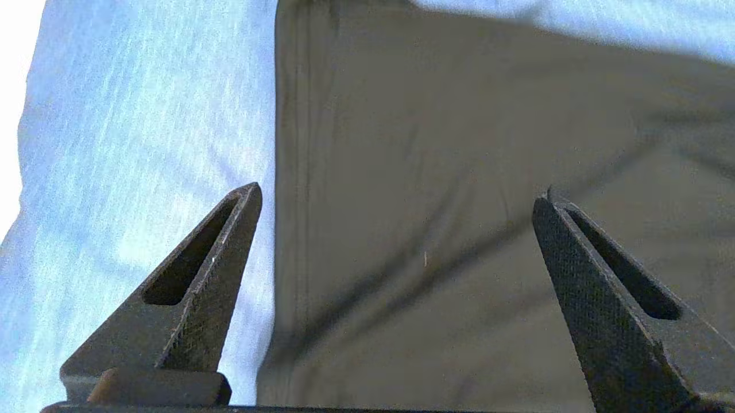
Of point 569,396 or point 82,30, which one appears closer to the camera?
point 82,30

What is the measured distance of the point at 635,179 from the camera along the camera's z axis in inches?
10.82

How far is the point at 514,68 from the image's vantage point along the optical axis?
252 millimetres

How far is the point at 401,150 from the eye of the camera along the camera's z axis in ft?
0.806

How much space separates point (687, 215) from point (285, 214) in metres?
0.302

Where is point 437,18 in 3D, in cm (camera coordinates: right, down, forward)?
(4.4, -12.5, 23.8)

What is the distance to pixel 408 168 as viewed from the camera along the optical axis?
0.810 ft

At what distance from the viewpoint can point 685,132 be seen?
0.280 meters

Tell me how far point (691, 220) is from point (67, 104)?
43.3 centimetres

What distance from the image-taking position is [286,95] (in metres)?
0.228

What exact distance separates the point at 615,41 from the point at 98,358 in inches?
13.16

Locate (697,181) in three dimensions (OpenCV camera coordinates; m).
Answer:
(0.255, -0.024, 0.286)

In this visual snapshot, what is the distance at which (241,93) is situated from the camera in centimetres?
22.5

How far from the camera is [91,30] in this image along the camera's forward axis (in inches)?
8.19

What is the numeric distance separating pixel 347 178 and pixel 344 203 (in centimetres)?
1.6

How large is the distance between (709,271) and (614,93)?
0.159 meters

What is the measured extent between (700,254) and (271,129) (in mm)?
333

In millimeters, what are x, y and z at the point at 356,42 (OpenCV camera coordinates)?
(-7, -106, 233)

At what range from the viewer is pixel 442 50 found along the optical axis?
0.242 meters
